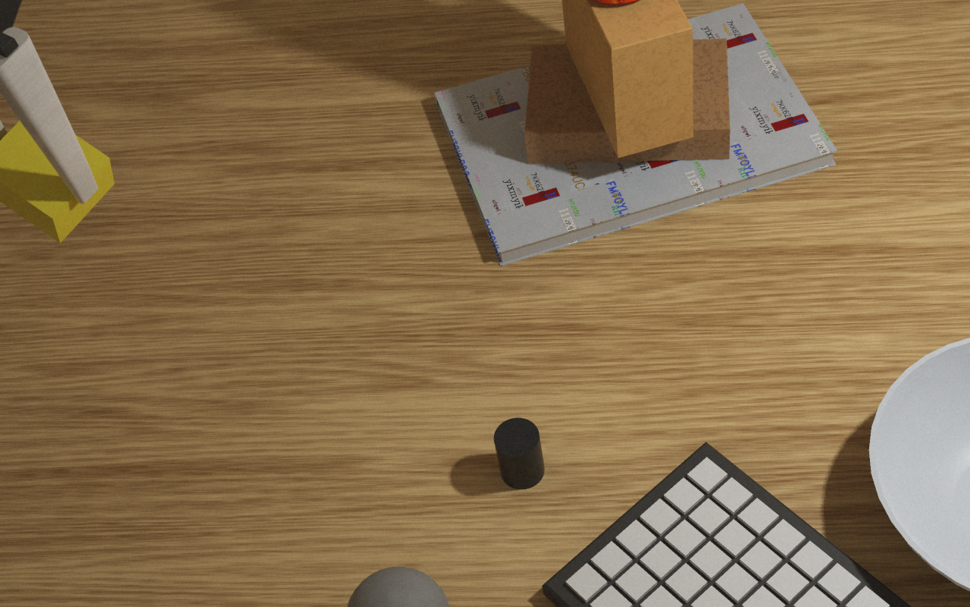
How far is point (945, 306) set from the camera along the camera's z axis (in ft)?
2.939

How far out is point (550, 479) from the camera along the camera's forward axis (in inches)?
33.56

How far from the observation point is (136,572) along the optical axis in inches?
33.31

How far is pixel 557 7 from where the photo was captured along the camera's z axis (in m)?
1.107

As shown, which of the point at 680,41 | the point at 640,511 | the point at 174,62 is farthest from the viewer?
the point at 174,62

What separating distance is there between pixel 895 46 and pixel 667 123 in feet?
0.718

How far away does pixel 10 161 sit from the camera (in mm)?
767

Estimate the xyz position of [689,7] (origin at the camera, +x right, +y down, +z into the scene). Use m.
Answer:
(0.153, -0.221, 1.090)

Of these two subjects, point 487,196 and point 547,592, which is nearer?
point 547,592

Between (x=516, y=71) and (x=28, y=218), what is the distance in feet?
1.299

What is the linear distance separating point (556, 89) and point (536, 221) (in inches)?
3.83

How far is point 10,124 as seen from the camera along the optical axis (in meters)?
1.098

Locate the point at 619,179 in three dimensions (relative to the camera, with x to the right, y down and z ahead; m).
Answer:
(0.090, -0.083, 0.972)

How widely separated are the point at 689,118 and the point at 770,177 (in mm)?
78

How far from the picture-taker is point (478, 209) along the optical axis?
0.988m

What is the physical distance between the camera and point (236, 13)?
1147 millimetres

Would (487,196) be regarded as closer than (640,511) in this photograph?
No
